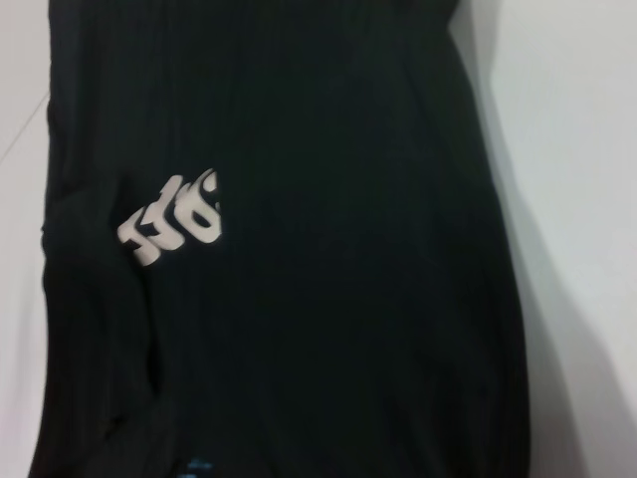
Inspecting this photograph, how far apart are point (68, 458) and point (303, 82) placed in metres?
0.317

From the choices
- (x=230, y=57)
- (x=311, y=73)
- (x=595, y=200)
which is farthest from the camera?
(x=230, y=57)

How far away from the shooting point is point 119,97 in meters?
0.457

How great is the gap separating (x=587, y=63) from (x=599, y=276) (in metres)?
0.067

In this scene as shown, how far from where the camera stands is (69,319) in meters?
0.436

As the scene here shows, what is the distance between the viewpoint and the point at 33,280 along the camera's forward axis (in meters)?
0.628

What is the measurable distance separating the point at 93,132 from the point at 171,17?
0.448ft

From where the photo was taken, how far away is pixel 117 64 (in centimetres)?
46.7

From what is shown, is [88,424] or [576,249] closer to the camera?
[576,249]

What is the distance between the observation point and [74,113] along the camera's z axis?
535 mm

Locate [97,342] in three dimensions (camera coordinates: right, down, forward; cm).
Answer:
(-15.3, 6.8, 41.0)

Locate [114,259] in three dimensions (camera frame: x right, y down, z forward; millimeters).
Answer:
(-138, 12, 400)

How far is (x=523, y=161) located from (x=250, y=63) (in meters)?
0.170

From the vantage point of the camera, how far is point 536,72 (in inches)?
8.11

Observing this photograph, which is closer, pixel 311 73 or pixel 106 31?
pixel 311 73

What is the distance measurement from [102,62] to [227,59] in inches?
8.00

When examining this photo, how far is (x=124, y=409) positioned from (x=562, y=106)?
0.308m

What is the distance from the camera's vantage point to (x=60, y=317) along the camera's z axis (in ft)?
1.454

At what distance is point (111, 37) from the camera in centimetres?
48.5

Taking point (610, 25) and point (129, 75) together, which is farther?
point (129, 75)

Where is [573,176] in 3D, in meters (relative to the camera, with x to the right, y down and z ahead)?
(0.079, -0.021, 0.193)

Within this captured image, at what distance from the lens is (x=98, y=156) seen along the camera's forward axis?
470 millimetres

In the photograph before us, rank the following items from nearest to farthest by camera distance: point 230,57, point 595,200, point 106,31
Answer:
point 595,200, point 230,57, point 106,31
